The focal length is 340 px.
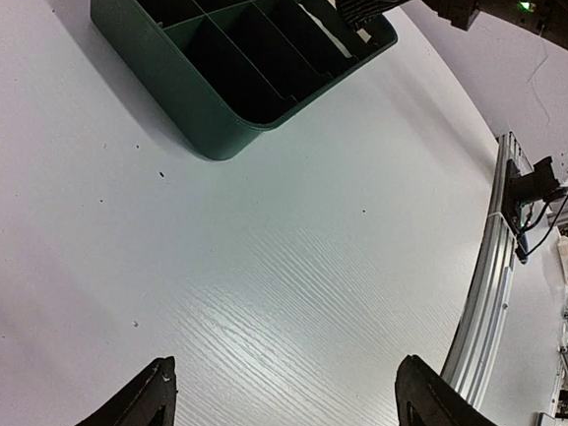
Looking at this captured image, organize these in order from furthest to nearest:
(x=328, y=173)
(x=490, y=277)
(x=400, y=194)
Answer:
(x=490, y=277) > (x=400, y=194) > (x=328, y=173)

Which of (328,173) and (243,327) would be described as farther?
(328,173)

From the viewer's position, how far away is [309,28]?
12.79 inches

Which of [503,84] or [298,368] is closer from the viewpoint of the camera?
[298,368]

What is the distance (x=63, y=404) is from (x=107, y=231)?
136mm

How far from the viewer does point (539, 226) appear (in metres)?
0.69

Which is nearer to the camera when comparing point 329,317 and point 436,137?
point 329,317

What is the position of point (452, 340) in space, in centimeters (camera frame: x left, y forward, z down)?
(-23.6, 40.9, 18.1)

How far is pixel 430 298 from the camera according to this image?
400mm

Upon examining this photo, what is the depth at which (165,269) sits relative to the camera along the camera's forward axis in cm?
24.8

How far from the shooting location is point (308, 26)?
0.32m

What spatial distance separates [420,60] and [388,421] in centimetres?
62.1

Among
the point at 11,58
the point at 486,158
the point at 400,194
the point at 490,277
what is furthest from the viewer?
the point at 486,158

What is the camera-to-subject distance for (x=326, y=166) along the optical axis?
1.187 ft

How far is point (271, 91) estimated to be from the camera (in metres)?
0.26

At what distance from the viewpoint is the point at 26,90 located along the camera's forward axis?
0.706ft

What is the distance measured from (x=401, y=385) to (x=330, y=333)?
22.6 cm

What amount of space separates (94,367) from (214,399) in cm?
9.7

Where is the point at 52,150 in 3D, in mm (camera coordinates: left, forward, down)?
(184, 220, -49)

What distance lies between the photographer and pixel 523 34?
0.53 metres

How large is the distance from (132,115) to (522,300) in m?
0.72

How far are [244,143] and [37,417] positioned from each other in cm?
26.4

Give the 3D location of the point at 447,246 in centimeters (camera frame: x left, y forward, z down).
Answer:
(-23.8, 44.8, 5.0)
